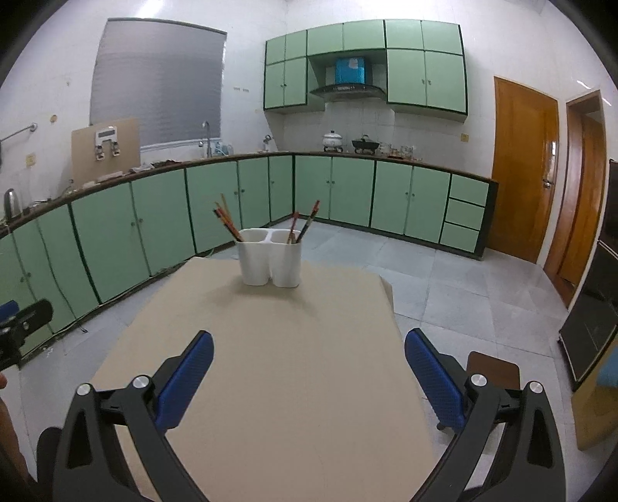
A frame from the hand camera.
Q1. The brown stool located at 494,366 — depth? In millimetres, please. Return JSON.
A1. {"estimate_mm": 604}

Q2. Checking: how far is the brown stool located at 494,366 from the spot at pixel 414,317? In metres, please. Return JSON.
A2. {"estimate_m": 0.63}

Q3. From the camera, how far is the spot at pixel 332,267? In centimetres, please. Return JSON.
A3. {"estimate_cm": 67}

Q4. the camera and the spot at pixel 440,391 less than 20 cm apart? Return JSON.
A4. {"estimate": true}

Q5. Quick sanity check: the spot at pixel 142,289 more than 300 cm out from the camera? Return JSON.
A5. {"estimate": false}

